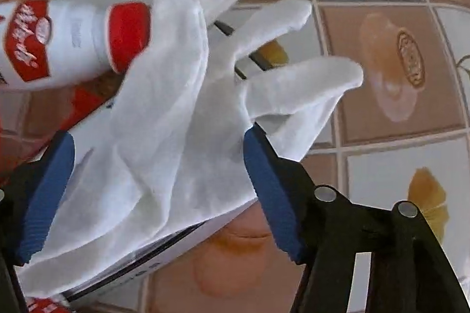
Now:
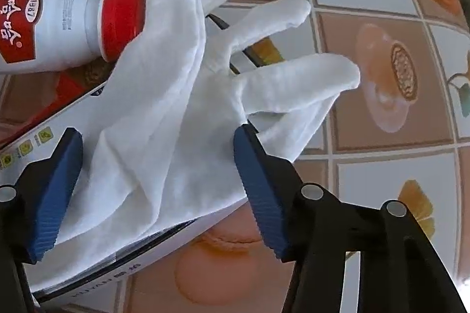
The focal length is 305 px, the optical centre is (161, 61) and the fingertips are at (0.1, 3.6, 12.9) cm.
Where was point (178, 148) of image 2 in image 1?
[186, 155]
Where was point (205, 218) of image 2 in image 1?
[217, 219]
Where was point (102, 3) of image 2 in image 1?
[108, 20]
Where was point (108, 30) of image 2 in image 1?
[116, 45]
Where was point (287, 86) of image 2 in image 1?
[289, 88]
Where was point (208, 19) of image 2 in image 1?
[213, 28]
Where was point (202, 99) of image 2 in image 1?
[208, 107]
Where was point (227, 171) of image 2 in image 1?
[236, 174]
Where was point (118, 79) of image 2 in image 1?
[127, 93]
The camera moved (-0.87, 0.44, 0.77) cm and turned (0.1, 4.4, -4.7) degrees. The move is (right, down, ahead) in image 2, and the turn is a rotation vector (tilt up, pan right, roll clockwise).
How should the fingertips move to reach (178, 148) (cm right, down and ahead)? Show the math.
Same point in image 1: (186, 155)
Lens distortion: small
With the camera's turn undone = (186, 155) rotated by (-0.1, -4.4, 4.7) degrees = (155, 156)
Shift in x = 155 − 178 = -23 px
Pixels from centre = 155 − 161 = -6 px
Depth = (focal length × move right − pixels from centre × move ahead) ÷ shift = (305 × (-0.87) − (-6) × 0.77) ÷ (-23) = (-265.35 − (-4.62)) ÷ (-23) = -260.73 ÷ (-23) = 11.3 cm
Right of the camera = (x − centre x) × depth ÷ focal length = (178 − 161) × 11.3 ÷ 305 = 0.6 cm
Down from the camera = (y − centre y) × depth ÷ focal length = (148 − 61) × 11.3 ÷ 305 = 3.2 cm
From the fingertips = (right, down, depth) − fingertips = (0.6, 3.2, 11.3) − (0.1, 3.6, 12.9) = (0.5, -0.4, -1.6) cm
Is that point where the fingertips would close? yes
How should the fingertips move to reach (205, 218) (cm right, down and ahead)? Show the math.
Same point in image 1: (217, 219)
Lens distortion: significant, but it mostly cancels in the depth
With the camera's turn undone = (217, 219) rotated by (-0.1, -4.4, 4.7) degrees = (180, 221)
Shift in x = 180 − 205 = -25 px
Pixels from centre = 180 − 161 = 19 px
Depth = (focal length × move right − pixels from centre × move ahead) ÷ shift = (305 × (-0.87) − 19 × 0.77) ÷ (-25) = (-265.35 − 14.63) ÷ (-25) = -279.98 ÷ (-25) = 11.2 cm
Right of the camera ≈ 1.8 cm
Down from the camera ≈ 6.4 cm
From the fingertips = (right, down, depth) − fingertips = (1.8, 6.4, 11.2) − (0.1, 3.6, 12.9) = (1.7, 2.8, -1.7) cm
Is that point where the fingertips would close? no
